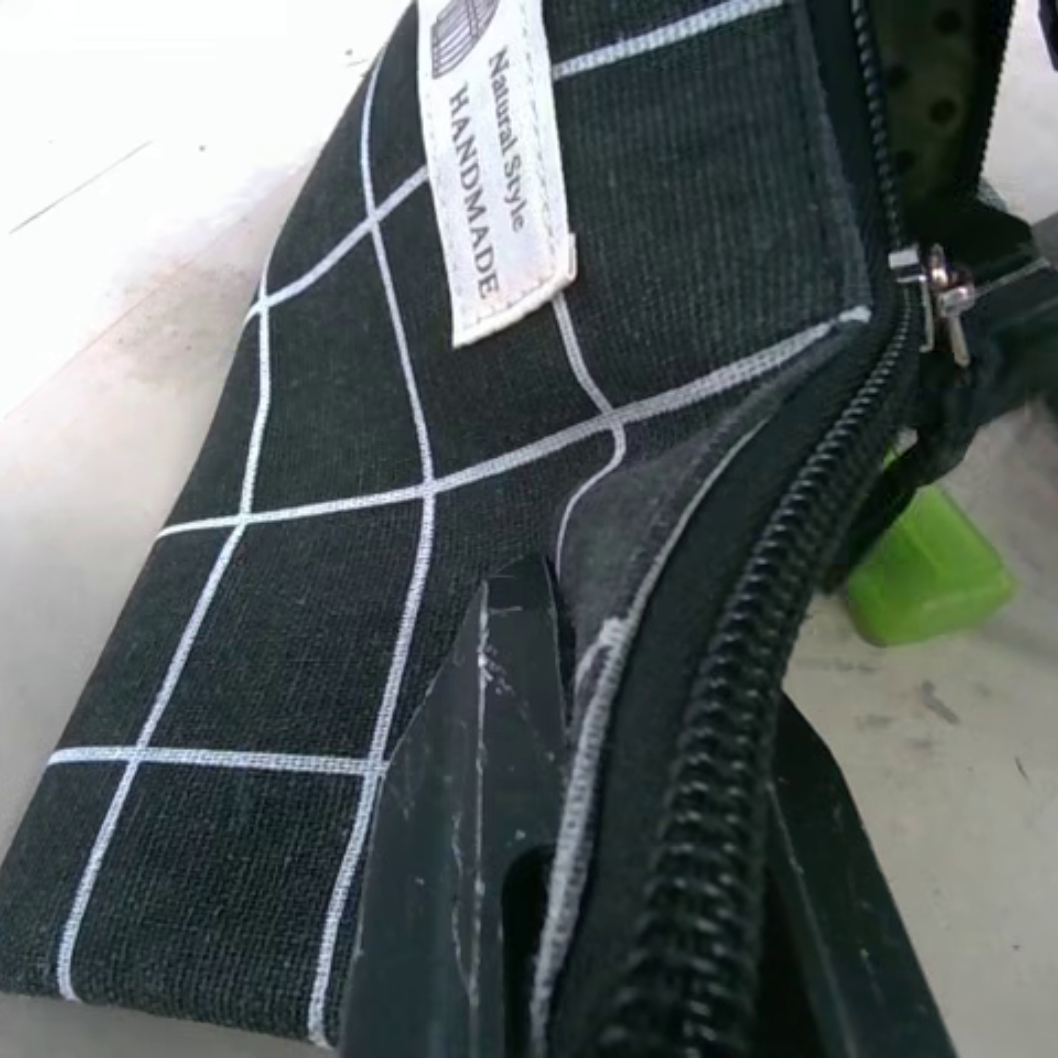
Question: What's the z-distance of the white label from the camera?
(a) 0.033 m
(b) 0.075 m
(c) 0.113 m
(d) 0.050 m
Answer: (c)

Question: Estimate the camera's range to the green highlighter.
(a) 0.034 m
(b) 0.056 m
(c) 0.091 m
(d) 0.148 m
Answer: (d)

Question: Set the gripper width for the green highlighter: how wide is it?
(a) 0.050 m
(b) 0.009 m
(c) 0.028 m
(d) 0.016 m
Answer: (c)

